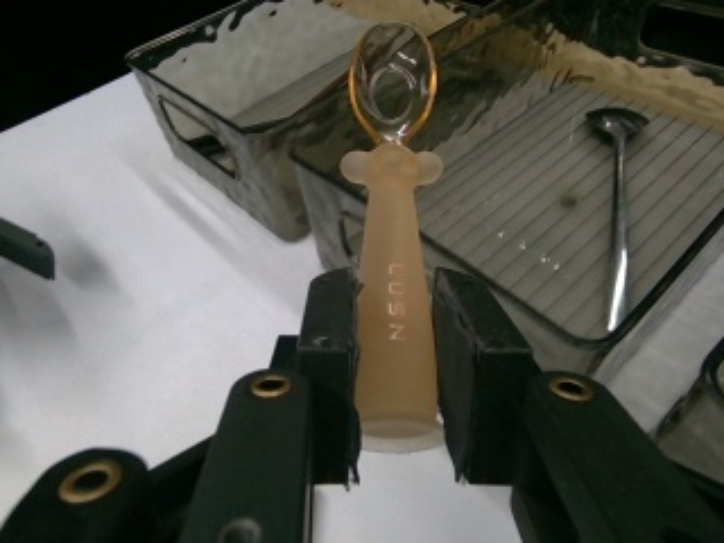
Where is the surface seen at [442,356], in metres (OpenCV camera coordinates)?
(0.014, 0.015, 0.087)

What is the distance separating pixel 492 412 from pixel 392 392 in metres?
0.018

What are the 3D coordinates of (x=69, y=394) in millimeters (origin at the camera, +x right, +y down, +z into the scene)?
(-147, 62, 240)

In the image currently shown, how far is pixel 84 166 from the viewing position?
37.3 cm

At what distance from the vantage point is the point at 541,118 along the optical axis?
342mm

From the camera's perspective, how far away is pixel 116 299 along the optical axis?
0.279 meters

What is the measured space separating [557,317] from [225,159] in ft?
0.674

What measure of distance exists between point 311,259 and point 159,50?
18.3 centimetres

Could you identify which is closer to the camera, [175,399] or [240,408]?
[240,408]

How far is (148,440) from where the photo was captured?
0.220 meters

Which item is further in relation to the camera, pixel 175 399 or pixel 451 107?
pixel 451 107

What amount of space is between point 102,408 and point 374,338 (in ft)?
0.656

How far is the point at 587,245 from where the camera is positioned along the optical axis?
26.5 centimetres

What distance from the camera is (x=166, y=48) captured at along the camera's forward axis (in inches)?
12.85

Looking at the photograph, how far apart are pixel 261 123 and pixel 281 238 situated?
131 mm

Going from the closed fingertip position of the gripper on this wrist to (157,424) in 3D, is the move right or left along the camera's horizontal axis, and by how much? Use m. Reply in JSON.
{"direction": "left", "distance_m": 0.100}

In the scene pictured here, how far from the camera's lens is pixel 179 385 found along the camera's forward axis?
0.237m

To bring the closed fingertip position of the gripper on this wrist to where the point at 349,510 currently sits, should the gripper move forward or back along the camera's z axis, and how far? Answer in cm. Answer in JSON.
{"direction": "forward", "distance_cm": 7.9}

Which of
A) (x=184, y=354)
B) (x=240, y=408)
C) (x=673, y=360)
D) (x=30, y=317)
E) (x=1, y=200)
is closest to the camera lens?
(x=240, y=408)

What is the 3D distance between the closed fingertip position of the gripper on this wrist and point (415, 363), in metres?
0.027

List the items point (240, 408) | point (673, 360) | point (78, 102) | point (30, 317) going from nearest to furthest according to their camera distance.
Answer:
1. point (240, 408)
2. point (673, 360)
3. point (30, 317)
4. point (78, 102)

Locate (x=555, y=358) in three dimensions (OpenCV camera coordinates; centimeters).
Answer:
(6.1, 2.8, 15.8)

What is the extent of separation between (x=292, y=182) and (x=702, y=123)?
0.862 ft

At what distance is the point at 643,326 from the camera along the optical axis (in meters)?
0.168

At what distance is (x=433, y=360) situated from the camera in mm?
90

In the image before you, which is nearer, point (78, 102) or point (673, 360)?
point (673, 360)

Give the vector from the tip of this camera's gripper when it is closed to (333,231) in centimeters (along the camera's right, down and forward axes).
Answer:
(-1.8, -2.5, 11.8)
